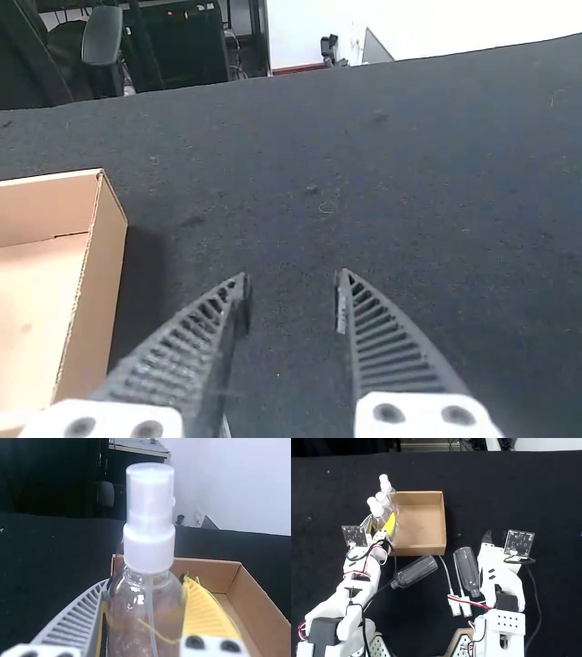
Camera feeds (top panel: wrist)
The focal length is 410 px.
(1) is the table at (x=436, y=164) behind the spot at pixel (x=533, y=375) depth-wise
Solution: yes
(2) is the spot at pixel (x=84, y=365) behind the spot at pixel (x=201, y=67) depth-wise
Solution: no
(3) is the spot at pixel (x=397, y=417) behind the spot at pixel (x=241, y=198) depth-wise
Solution: no
(4) is the spot at pixel (x=117, y=103) behind the spot at pixel (x=566, y=365) depth-wise
Solution: yes
